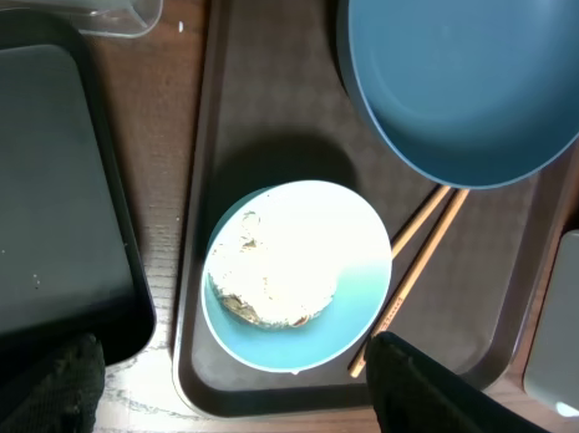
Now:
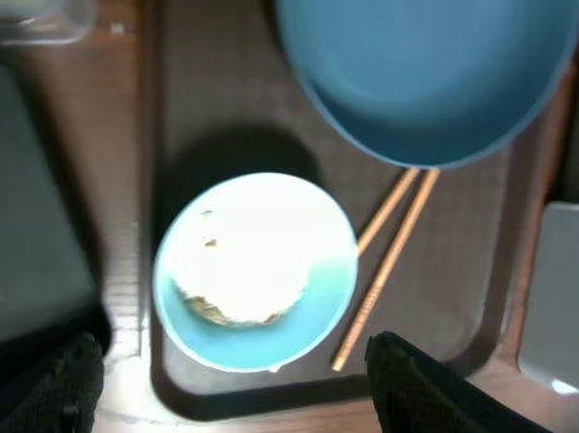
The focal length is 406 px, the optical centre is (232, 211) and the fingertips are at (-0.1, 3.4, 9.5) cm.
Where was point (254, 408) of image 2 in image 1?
[272, 408]
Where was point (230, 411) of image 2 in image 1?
[249, 409]
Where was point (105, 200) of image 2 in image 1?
[151, 193]
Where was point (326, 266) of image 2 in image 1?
[355, 274]
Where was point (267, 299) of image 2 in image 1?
[298, 302]
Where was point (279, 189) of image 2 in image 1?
[324, 198]
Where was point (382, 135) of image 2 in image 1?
[424, 150]
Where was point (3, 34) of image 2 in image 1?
[78, 23]
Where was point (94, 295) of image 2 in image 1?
[132, 286]
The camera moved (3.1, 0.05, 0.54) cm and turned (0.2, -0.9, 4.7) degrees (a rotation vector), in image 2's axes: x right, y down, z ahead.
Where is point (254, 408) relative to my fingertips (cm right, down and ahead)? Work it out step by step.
Same point in image 1: (272, 408)
Lens distortion: small
Corrected for the turn = (272, 408) rotated by (-0.2, 0.9, -4.7) degrees = (295, 406)
Parallax in x = 295 - 254 = 41 px
Pixels from centre = 295 - 232 = 63 px
Depth = (focal length × move right - pixels from centre × move ahead) / parallax = (406 × 3.1 - 63 × 0.54) / 41 = (1258.6 - 34.02) / 41 = 1224.58 / 41 = 29.9 cm
Right of the camera ≈ 1.7 cm
Down from the camera ≈ 14.7 cm
From the fingertips = (right, down, depth) - fingertips = (1.7, 14.7, 29.9) - (-0.1, 3.4, 9.5) = (1.8, 11.3, 20.4) cm
Between the fingers? no
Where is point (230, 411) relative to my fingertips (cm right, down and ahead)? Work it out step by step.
Same point in image 1: (249, 409)
Lens distortion: small
Corrected for the turn = (249, 409) rotated by (-0.2, 0.9, -4.7) degrees = (272, 409)
Parallax in x = 272 - 230 = 42 px
Pixels from centre = 272 - 232 = 40 px
Depth = (focal length × move right - pixels from centre × move ahead) / parallax = (406 × 3.1 - 40 × 0.54) / 42 = (1258.6 - 21.6) / 42 = 1237 / 42 = 29.5 cm
Right of the camera = (x - centre x) × depth / focal length = (230 - 232) × 29.5 / 406 = -0.1 cm
Down from the camera = (y - centre y) × depth / focal length = (411 - 211) × 29.5 / 406 = 14.5 cm
From the fingertips = (right, down, depth) - fingertips = (-0.1, 14.5, 29.5) - (-0.1, 3.4, 9.5) = (0.0, 11.1, 20.0) cm
Between the fingers? no
